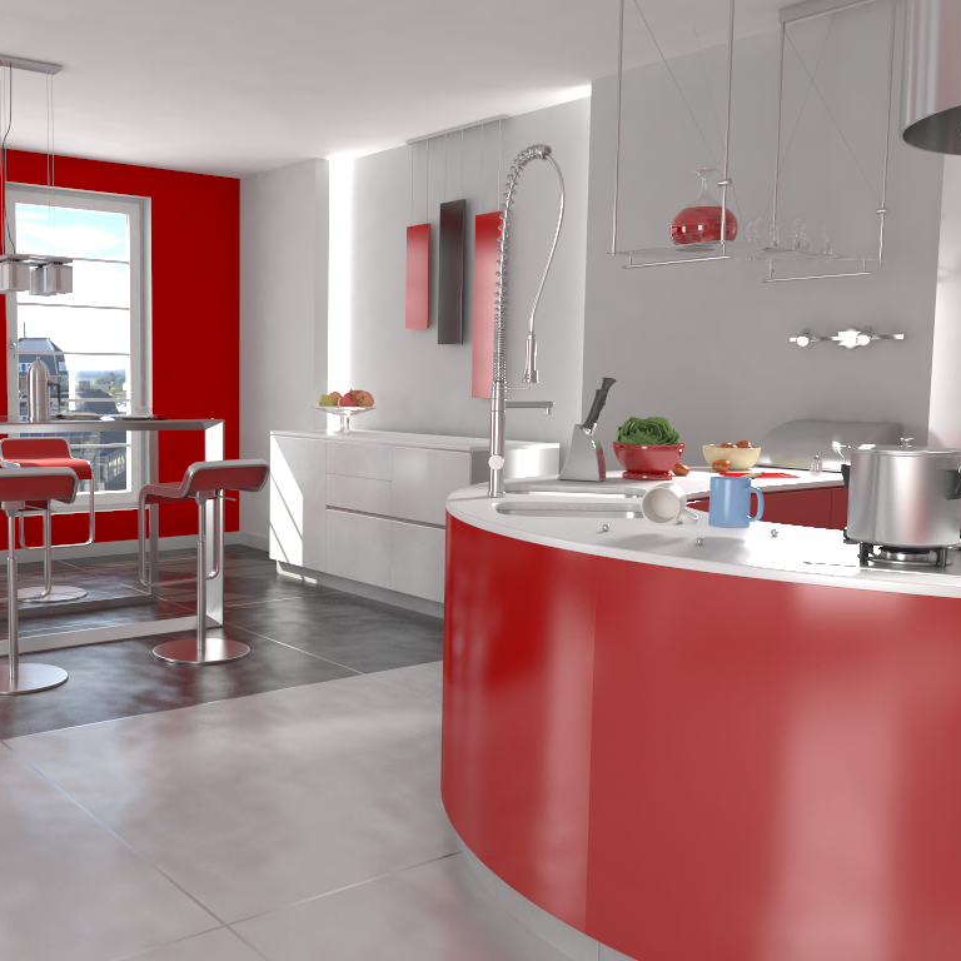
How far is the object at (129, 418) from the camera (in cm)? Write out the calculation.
Endpoints: (108, 417), (154, 417)
Actual size ≈ 21.3 cm
Size in pixels = 154 - 108 = 46 px
Focal length ≈ 1110 px
Depth = focal length × actual size / size in pixels = 1110 × 21.3 / 46 = 514.0 cm
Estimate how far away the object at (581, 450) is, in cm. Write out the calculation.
Endpoints: (580, 424), (580, 481)
Actual size ≈ 18.1 cm
Size in pixels = 481 - 424 = 57 px
Depth = focal length × actual size / size in pixels = 1110 × 18.1 / 57 = 352.5 cm
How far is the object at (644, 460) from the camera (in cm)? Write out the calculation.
Endpoints: (612, 447), (683, 449)
Actual size ≈ 23.4 cm
Size in pixels = √((683 - 612)² + (449 - 447)²) = 71 px
Depth = focal length × actual size / size in pixels = 1110 × 23.4 / 71 = 365.8 cm
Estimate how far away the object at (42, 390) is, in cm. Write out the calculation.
Endpoints: (37, 358), (39, 422)
Actual size ≈ 29.6 cm
Size in pixels = √((39 - 37)² + (422 - 358)²) = 64 px
Depth = focal length × actual size / size in pixels = 1110 × 29.6 / 64 = 513.4 cm
